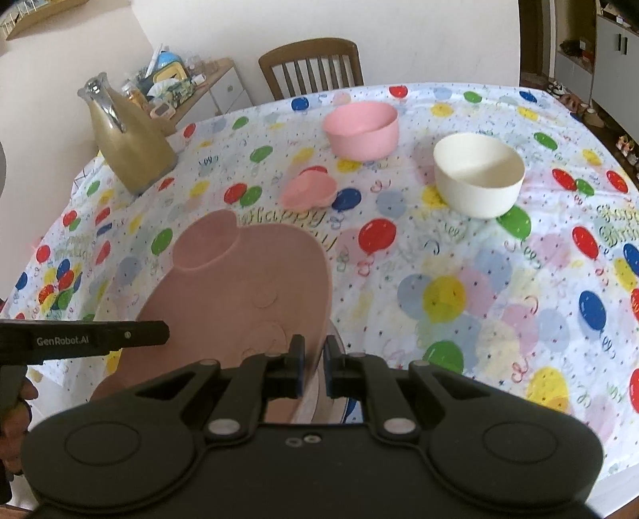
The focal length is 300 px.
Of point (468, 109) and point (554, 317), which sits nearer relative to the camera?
point (554, 317)

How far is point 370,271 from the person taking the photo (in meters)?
0.305

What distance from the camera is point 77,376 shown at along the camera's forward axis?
12.31 inches

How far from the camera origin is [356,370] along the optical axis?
9.7 centimetres

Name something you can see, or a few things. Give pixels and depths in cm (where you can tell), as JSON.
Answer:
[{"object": "gold vase", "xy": [127, 137], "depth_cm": 46.6}, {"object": "cluttered sideboard", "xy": [187, 88], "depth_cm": 84.2}, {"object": "cream bowl", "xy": [477, 173], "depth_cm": 32.9}, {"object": "wooden chair", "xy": [312, 66], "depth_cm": 106.2}, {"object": "pink bowl", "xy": [363, 127]}, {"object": "dusty-pink bear-shaped plate", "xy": [239, 291], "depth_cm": 21.0}]

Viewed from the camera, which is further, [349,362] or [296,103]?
[296,103]

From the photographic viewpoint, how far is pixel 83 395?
0.993 ft

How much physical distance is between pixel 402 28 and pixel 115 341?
1.351 metres

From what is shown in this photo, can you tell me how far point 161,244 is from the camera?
17.08 inches

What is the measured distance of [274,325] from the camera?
0.188 metres

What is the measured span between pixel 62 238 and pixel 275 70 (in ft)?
3.565

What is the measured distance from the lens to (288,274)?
0.195 meters

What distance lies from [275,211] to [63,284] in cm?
49.4

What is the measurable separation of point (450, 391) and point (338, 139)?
1.227 feet

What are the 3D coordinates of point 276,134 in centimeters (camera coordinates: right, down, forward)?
(-7.3, -26.5, 52.7)

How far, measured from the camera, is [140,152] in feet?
1.655

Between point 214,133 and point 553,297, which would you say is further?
point 214,133

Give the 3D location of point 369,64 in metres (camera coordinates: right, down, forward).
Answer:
(0.238, -0.895, 1.040)
